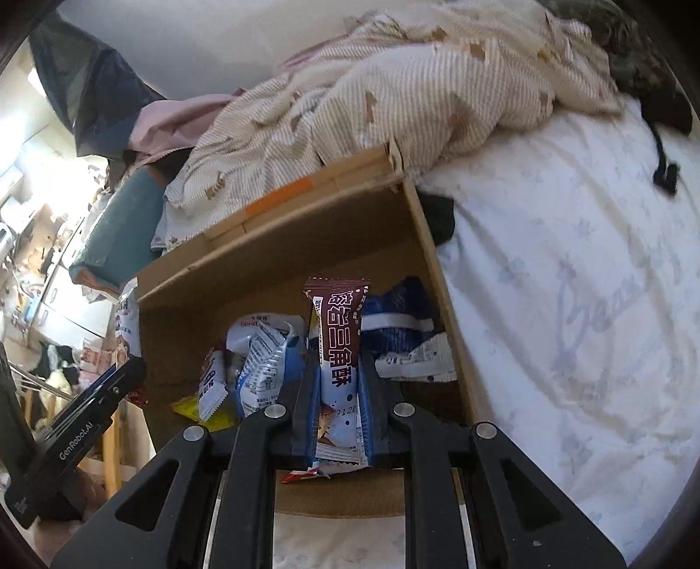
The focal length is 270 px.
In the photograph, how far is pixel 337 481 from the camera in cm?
16.6

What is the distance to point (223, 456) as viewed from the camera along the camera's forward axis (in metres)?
0.063

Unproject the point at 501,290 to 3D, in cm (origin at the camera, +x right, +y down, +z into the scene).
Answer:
(14.7, -0.1, 21.3)

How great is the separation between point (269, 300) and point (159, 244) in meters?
0.525

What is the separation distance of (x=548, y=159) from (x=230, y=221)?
0.442m

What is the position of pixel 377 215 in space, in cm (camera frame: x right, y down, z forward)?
(2.4, -4.7, 16.3)

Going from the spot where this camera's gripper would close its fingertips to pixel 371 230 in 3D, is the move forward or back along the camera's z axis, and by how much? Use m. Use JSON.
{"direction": "forward", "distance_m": 0.054}

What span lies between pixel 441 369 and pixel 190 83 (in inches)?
65.92

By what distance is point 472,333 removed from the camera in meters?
0.214

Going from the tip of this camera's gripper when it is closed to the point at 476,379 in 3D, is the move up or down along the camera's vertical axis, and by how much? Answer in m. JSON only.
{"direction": "down", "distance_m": 0.036}

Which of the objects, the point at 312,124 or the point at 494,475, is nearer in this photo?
the point at 494,475

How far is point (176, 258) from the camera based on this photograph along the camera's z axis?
299 mm

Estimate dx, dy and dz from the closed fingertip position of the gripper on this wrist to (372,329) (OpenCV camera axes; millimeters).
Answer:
(22, -10, 53)

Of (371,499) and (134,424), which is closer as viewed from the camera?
(371,499)

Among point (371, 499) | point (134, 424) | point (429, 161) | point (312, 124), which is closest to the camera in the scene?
point (371, 499)

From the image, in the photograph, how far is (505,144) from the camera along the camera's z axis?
0.284 m

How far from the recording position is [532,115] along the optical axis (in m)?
0.246

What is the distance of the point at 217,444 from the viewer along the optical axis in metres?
0.067

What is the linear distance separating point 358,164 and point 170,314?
0.273 m

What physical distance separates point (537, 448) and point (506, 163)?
0.323 meters

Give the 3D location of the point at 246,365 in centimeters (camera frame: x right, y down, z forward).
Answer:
(-7.2, 5.8, 19.5)

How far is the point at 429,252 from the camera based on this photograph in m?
0.122

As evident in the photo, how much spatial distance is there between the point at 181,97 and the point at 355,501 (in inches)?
68.20

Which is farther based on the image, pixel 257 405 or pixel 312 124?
pixel 312 124

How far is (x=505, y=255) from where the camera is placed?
0.221m

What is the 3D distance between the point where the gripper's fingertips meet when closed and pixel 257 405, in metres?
0.064

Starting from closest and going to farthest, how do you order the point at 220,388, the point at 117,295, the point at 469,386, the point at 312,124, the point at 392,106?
the point at 469,386 < the point at 220,388 < the point at 392,106 < the point at 312,124 < the point at 117,295
